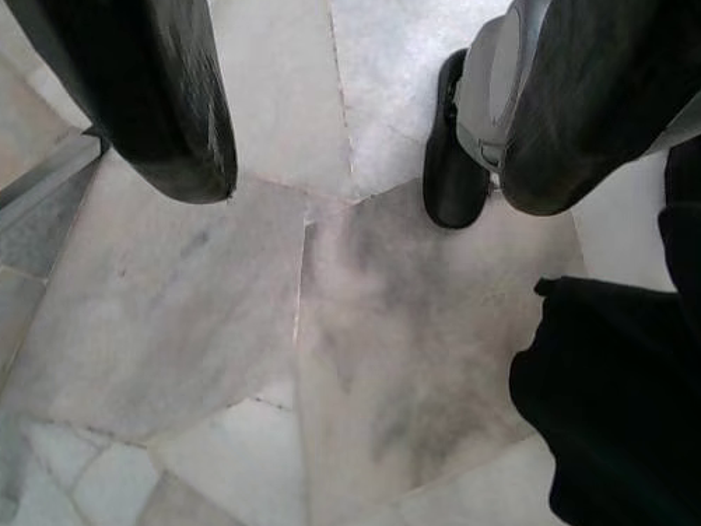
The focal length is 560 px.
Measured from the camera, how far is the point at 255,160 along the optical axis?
624 mm

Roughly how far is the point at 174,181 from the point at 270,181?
21.50 inches

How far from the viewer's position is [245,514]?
24.93 inches

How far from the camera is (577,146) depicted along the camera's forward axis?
76 mm

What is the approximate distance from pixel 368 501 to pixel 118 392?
0.306 metres

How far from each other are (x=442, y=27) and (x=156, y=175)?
0.594 m

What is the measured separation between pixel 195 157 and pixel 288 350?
1.848 ft

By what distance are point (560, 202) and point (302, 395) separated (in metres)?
0.565

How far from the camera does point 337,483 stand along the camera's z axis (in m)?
0.633

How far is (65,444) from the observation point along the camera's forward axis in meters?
0.634

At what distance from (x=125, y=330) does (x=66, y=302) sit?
7.3 cm

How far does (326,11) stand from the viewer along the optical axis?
612 mm

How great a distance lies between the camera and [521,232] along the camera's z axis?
2.041ft

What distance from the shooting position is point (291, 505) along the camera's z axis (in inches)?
24.93

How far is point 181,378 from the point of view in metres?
0.633

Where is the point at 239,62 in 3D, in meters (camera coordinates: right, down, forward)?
(-0.122, -0.222, 0.616)

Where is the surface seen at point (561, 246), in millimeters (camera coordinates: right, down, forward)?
(235, -18, 620)

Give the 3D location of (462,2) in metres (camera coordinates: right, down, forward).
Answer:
(0.124, -0.288, 0.610)
